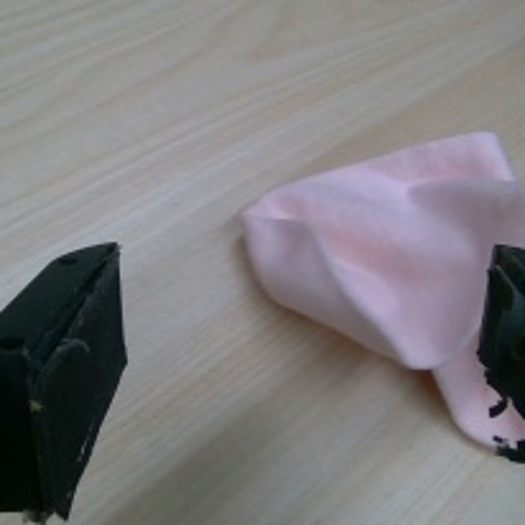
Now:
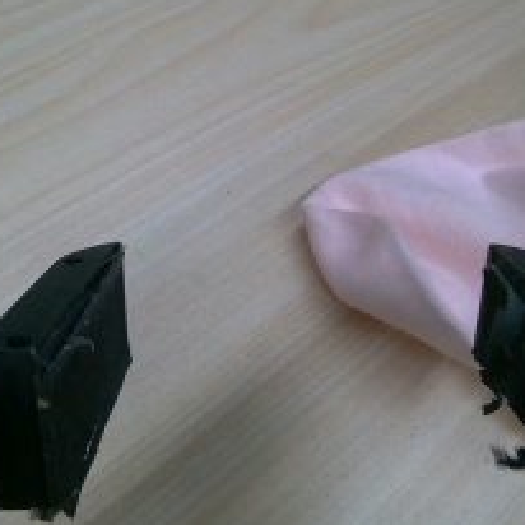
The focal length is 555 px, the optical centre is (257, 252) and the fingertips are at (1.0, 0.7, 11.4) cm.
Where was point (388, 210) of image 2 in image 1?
[319, 219]
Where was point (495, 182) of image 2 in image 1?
[418, 194]
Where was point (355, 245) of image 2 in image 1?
[285, 250]
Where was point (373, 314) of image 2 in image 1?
[303, 313]
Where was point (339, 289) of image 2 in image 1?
[271, 290]
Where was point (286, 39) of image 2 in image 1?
[235, 69]
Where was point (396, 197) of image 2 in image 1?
[327, 208]
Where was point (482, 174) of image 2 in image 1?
[408, 188]
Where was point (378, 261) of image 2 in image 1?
[302, 261]
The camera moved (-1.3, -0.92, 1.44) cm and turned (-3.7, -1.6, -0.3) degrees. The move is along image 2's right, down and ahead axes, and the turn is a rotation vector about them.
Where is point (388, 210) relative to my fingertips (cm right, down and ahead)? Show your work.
In image 1: (319, 219)
Lens distortion: small
With the camera's turn undone = (319, 219) rotated by (3.7, 1.6, 0.3) degrees = (335, 183)
Parallax in x = 335 - 388 = -53 px
Pixels from centre = 335 - 257 = 78 px
Depth = (focal length · move right - pixels from centre · move ahead) / parallax = (555 · (-1.3) - 78 · 1.44) / (-53) = (-721.5 - 112.32) / (-53) = -833.82 / (-53) = 15.7 cm
Right of the camera = (x - centre x) · depth / focal length = (388 - 257) · 15.7 / 555 = 3.7 cm
Down from the camera = (y - centre y) · depth / focal length = (210 - 252) · 15.7 / 555 = -1.2 cm
From the fingertips = (right, down, depth) - fingertips = (3.7, -1.2, 15.7) - (1.0, 0.7, 11.4) = (2.7, -1.9, 4.3) cm
Would the fingertips close on that exact spot? no
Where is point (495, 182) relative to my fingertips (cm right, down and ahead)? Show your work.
In image 1: (418, 194)
Lens distortion: small
With the camera's turn undone = (418, 194) rotated by (3.7, 1.6, 0.3) degrees = (437, 158)
Parallax in x = 437 - 495 = -58 px
Pixels from centre = 437 - 257 = 180 px
Depth = (focal length · move right - pixels from centre · move ahead) / parallax = (555 · (-1.3) - 180 · 1.44) / (-58) = (-721.5 - 259.2) / (-58) = -980.7 / (-58) = 16.9 cm
Right of the camera = (x - centre x) · depth / focal length = (495 - 257) · 16.9 / 555 = 7.2 cm
Down from the camera = (y - centre y) · depth / focal length = (182 - 252) · 16.9 / 555 = -2.1 cm
From the fingertips = (right, down, depth) - fingertips = (7.2, -2.1, 16.9) - (1.0, 0.7, 11.4) = (6.2, -2.8, 5.5) cm
Would the fingertips close on that exact spot? no
